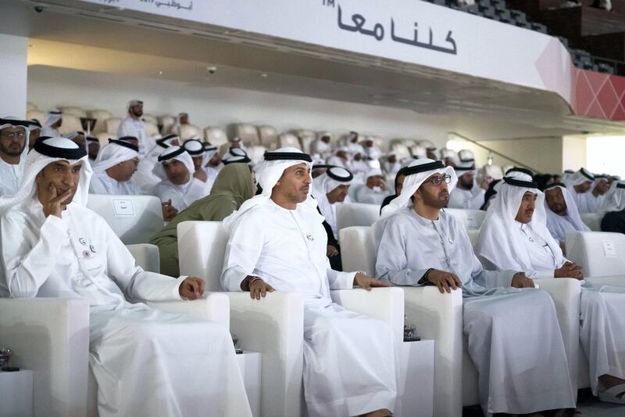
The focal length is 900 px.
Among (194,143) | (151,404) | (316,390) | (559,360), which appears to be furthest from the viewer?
(194,143)

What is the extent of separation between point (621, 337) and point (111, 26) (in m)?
6.05

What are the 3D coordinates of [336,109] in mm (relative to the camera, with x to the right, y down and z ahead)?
(440, -1831, 16578)

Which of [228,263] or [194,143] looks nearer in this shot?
[228,263]

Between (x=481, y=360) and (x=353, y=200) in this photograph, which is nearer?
(x=481, y=360)

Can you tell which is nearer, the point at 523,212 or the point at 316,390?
the point at 316,390

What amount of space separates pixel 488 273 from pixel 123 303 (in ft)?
6.77

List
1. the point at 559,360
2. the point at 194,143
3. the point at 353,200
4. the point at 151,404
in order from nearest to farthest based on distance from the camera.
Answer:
the point at 151,404, the point at 559,360, the point at 194,143, the point at 353,200

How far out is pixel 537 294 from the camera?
431 centimetres

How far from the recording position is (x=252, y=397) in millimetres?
3490

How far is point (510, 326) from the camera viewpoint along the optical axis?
413 cm

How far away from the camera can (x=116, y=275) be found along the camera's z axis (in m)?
3.59

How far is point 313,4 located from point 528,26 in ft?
18.7

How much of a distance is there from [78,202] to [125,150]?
2.33 meters

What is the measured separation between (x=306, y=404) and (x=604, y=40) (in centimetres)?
1460

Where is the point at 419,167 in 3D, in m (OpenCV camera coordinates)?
(0.53, -0.20, 4.50)

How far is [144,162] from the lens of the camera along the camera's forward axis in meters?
8.25

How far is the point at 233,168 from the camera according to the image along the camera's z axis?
16.8ft

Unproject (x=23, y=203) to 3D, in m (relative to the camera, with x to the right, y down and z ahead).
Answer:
(-1.07, -0.02, 3.32)

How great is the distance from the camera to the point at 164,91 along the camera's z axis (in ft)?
46.1

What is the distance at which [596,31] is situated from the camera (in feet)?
55.3

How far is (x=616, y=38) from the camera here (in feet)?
54.3

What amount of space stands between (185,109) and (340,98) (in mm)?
2981
